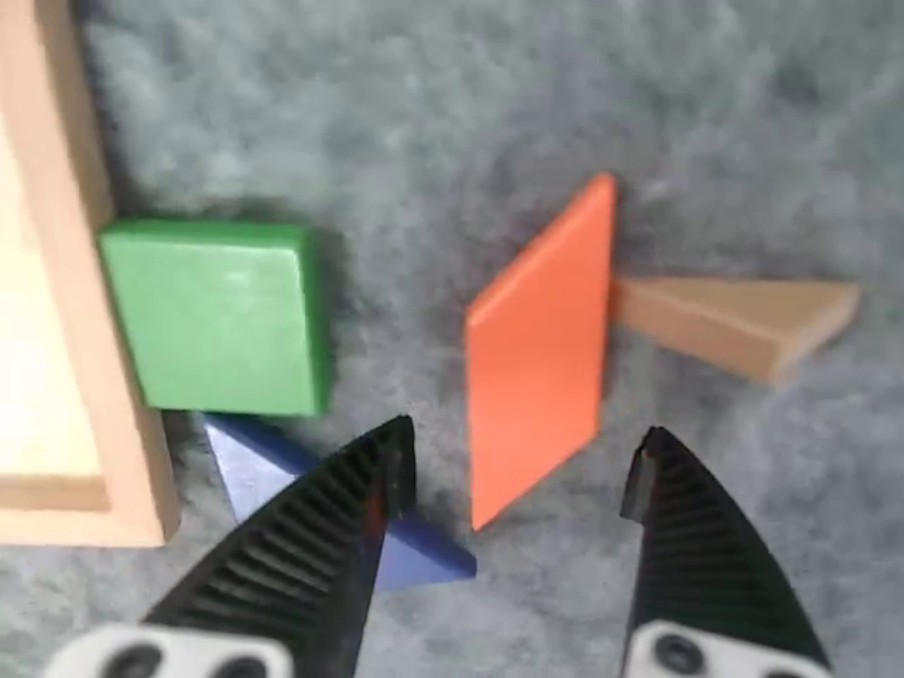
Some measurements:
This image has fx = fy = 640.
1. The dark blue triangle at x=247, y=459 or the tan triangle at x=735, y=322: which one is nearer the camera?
the tan triangle
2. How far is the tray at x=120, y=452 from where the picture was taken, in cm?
around 12.6 cm
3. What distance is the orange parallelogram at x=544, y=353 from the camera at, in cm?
around 11.5 cm
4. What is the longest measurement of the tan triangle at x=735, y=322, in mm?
around 35 mm
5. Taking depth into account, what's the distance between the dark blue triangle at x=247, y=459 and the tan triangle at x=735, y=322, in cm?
around 9.2 cm
